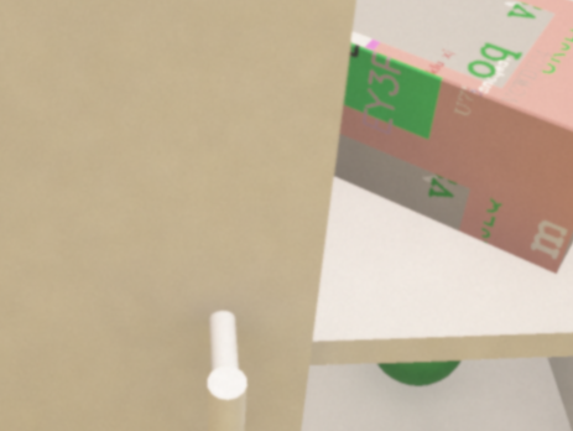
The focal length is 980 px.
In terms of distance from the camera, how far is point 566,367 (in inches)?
26.33

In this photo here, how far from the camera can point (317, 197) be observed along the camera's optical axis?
266 millimetres

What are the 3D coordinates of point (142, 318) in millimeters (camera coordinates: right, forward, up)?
(-44, 297, -31)

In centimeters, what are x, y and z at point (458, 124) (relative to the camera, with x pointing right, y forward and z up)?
(6.0, 34.5, 3.2)

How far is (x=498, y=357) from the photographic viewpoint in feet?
1.163

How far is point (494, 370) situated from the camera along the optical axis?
27.24 inches

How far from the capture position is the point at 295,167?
0.257 meters

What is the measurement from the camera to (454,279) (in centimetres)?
36.1

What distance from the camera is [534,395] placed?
679mm

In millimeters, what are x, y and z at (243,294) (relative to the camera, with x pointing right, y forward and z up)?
(-13, 293, -23)

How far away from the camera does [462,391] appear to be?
0.678 m

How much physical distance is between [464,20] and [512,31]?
0.018 meters

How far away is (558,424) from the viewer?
665mm
